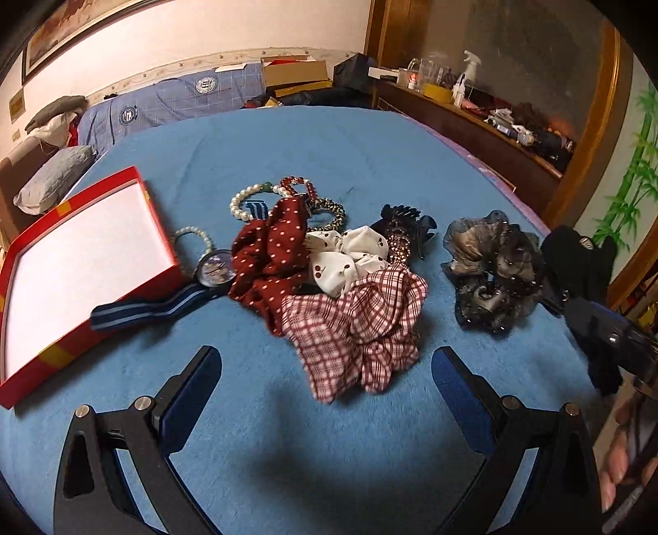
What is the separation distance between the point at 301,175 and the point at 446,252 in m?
0.21

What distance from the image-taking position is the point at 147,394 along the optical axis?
0.418 feet

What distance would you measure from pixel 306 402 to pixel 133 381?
12.7cm

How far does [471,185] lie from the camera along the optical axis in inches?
14.72

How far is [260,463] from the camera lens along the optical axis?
11.3 cm

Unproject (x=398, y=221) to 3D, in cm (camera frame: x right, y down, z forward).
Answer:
(5.6, -4.2, 19.0)

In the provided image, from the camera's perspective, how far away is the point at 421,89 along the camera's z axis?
2.370ft

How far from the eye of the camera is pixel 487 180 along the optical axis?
407 mm

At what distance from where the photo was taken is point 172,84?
1.03 metres

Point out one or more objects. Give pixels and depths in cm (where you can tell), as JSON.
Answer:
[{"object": "sofa", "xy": [173, 103], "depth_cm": 108.7}, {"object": "striped-strap watch", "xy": [214, 270], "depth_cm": 19.2}, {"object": "blue cloth", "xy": [288, 432], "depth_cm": 12.9}, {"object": "red box", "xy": [49, 354]}, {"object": "checked scrunchie", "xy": [362, 325], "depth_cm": 12.4}, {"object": "white cherry scrunchie", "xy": [350, 259], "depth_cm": 15.4}]

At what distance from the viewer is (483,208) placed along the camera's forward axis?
1.070 ft

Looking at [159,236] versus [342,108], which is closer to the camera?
[159,236]

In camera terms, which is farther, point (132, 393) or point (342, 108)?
point (342, 108)

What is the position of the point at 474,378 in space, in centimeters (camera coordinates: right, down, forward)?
(5.3, 3.7, 7.5)

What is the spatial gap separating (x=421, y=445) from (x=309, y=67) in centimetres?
151.8

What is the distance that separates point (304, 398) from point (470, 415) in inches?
4.18

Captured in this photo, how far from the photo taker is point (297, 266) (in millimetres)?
147
